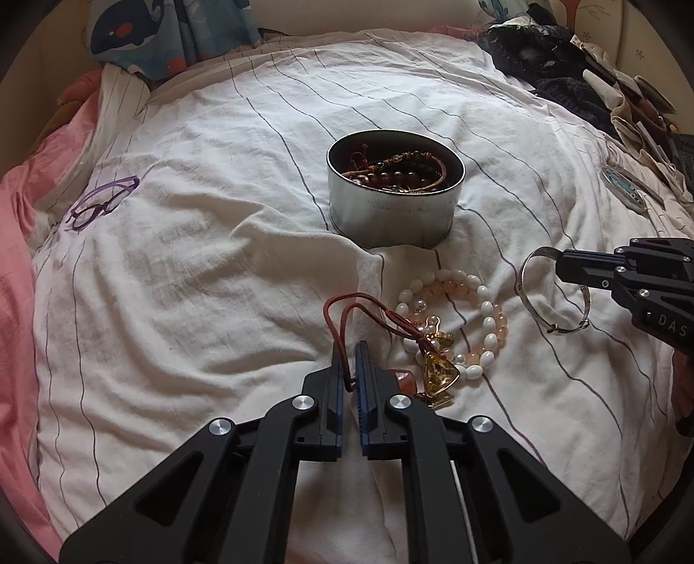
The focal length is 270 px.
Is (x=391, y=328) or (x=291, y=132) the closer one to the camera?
(x=391, y=328)

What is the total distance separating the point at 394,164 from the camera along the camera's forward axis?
197 millimetres

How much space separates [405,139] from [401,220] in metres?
0.092

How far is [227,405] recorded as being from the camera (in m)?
0.114

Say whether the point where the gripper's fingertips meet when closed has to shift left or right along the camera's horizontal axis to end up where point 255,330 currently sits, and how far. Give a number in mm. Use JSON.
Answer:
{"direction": "left", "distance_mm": 47}

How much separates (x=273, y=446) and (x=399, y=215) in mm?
136

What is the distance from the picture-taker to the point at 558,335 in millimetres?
133

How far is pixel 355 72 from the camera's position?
0.451 meters

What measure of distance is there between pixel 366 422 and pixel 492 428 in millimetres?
39

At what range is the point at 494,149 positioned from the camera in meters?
0.232

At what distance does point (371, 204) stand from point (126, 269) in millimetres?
182

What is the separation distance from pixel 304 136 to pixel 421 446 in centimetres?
29.4

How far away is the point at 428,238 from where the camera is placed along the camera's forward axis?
6.72 inches

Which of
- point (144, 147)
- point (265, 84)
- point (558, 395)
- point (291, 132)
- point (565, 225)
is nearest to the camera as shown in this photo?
point (558, 395)

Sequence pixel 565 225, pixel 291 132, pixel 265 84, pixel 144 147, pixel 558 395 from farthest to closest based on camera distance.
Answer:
pixel 265 84 > pixel 144 147 > pixel 291 132 > pixel 565 225 > pixel 558 395

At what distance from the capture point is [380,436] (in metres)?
0.068

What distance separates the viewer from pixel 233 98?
38.6 centimetres

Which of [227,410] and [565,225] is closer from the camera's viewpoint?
[227,410]

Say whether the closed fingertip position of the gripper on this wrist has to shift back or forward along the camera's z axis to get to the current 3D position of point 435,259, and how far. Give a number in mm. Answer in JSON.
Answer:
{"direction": "forward", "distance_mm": 35}

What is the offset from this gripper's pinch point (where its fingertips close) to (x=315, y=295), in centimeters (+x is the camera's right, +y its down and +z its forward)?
(-1.5, -2.8, 1.4)

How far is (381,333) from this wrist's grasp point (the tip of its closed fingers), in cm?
2.1

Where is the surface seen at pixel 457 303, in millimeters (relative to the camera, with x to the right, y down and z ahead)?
(68, 12, 150)

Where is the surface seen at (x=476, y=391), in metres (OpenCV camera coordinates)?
(0.069, 0.057, 0.121)

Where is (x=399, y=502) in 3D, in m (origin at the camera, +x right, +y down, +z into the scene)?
(0.024, 0.097, 0.087)

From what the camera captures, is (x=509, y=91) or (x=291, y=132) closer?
(x=291, y=132)

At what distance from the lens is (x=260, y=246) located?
0.152 m

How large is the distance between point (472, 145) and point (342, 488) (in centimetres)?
31.2
